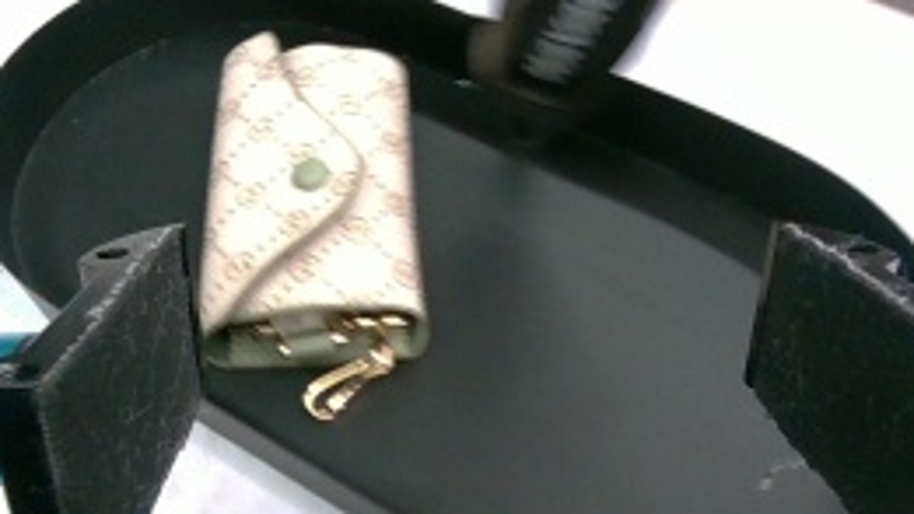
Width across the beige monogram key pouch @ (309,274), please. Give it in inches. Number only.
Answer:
2
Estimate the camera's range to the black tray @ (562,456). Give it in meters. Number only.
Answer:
0.21
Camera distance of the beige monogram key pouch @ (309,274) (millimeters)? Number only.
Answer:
201
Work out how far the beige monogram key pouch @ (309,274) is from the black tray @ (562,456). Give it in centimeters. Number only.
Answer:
8
